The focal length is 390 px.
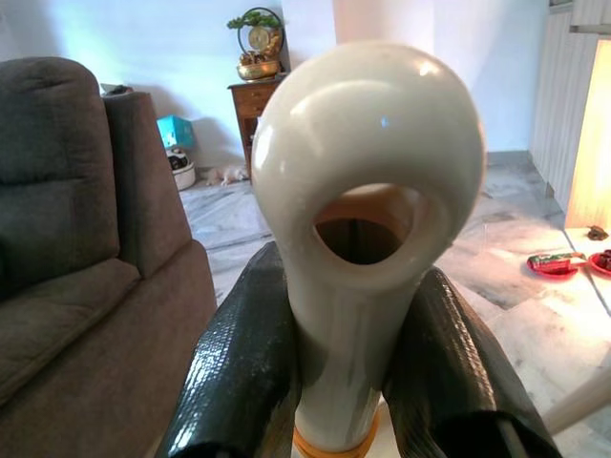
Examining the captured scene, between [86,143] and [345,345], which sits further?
[86,143]

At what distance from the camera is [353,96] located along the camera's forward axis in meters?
0.07

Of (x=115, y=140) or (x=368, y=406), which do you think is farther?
(x=115, y=140)

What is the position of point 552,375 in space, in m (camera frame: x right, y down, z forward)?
(0.637, 0.388, 1.011)

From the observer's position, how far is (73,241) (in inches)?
29.53

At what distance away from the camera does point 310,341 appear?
0.07m

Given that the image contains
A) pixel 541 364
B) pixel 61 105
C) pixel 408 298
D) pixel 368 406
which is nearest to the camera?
pixel 408 298

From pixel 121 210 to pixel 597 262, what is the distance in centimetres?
151.0

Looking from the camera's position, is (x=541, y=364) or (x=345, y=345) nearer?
(x=345, y=345)

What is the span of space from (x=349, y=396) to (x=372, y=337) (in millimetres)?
21

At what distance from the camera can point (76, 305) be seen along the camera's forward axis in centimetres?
71.6

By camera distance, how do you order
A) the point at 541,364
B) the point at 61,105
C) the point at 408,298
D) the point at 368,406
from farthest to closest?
the point at 541,364 → the point at 61,105 → the point at 368,406 → the point at 408,298

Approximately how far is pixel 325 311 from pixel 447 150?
0.04 m

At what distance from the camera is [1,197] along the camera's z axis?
29.44 inches

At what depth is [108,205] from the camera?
0.78 metres

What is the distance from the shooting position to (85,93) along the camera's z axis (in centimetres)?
74.9

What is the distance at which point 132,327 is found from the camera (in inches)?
30.74

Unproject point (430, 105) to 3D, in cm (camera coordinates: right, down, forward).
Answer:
(2.2, -2.2, 7.0)

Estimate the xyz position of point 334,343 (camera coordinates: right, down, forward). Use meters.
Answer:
(0.004, 0.020, 0.066)

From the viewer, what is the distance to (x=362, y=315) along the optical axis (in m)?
0.06

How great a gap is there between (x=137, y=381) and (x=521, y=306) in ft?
3.75

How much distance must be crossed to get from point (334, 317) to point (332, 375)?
0.02 metres

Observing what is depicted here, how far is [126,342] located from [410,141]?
83.5 centimetres
